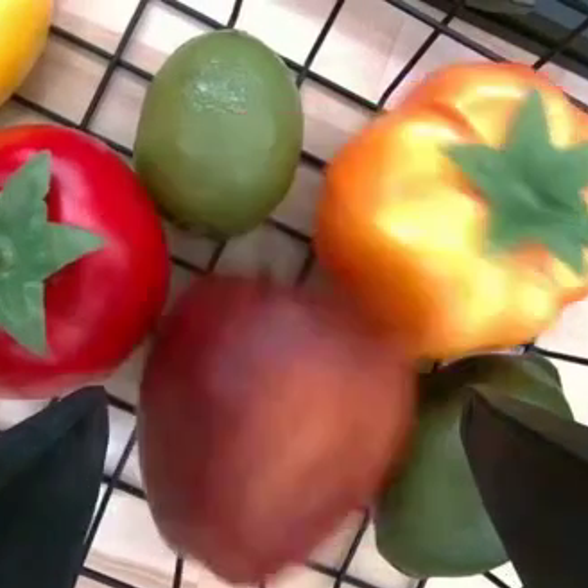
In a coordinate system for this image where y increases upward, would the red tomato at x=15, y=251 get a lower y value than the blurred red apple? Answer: No.
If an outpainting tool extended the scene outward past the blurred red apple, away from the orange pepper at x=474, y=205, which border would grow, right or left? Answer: Left.
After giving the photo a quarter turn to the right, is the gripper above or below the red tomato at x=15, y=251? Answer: Below.
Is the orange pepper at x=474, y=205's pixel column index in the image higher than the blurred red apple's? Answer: Yes.
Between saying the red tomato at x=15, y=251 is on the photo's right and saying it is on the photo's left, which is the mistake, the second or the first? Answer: The first.
